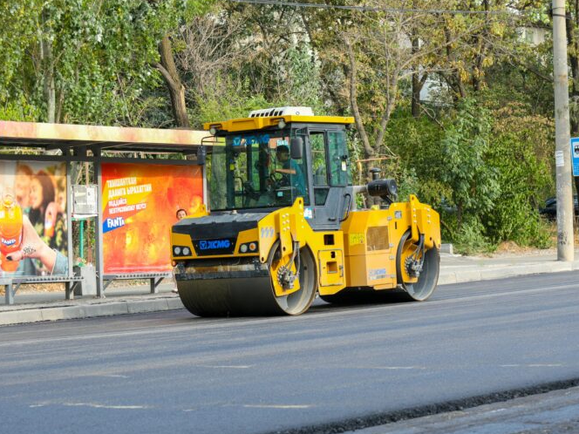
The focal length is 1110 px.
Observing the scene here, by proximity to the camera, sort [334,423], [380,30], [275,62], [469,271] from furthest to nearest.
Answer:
[275,62] > [380,30] > [469,271] > [334,423]

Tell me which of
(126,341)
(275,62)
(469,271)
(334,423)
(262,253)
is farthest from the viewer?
(275,62)

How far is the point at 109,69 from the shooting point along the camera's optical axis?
94.8ft

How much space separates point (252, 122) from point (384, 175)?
728 inches

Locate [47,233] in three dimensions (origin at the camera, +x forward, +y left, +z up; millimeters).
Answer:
(20837, 4541, -319)

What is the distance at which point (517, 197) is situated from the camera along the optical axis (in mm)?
35573

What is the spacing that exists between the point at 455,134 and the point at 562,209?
6994 mm

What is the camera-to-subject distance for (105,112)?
29410 millimetres

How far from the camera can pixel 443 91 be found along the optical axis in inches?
1723

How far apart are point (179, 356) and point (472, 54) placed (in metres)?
27.8

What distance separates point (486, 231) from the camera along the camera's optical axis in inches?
1415

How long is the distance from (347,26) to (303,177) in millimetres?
18804

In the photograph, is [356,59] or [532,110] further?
[532,110]

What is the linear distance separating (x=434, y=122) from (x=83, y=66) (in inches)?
592

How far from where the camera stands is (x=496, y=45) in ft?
119

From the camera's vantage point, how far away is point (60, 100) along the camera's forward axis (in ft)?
93.4

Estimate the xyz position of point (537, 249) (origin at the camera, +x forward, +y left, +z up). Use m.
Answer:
(35.70, -7.97, -1.05)

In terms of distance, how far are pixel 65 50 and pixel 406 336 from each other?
1763 cm

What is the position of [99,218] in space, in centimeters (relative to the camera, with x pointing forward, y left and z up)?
(2131, 364, -3)

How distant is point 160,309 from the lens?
1986 centimetres

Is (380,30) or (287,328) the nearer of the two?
(287,328)

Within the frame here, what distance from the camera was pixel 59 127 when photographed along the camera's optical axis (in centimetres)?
1958

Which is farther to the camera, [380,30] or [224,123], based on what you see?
[380,30]
